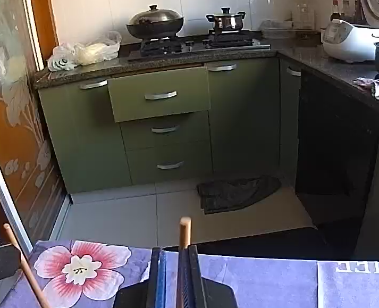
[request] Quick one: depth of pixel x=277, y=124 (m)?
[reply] Around 1.8m
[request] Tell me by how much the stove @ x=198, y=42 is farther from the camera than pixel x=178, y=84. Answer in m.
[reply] Around 0.3m
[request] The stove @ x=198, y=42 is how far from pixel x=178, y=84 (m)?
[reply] Around 0.4m
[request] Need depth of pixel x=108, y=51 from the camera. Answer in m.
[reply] Around 1.8m
